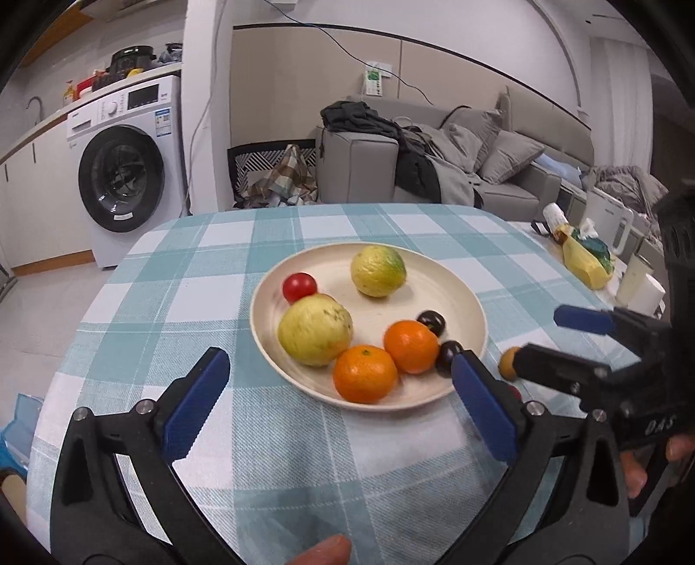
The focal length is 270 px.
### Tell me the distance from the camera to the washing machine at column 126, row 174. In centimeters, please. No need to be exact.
96

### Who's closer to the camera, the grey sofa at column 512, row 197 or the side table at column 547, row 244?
side table

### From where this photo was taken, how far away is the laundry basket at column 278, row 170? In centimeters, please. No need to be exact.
146

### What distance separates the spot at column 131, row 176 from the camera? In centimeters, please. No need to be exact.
98

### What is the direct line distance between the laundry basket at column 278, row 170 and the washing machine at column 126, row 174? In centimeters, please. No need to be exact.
88

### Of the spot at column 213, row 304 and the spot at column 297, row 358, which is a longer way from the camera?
spot at column 213, row 304

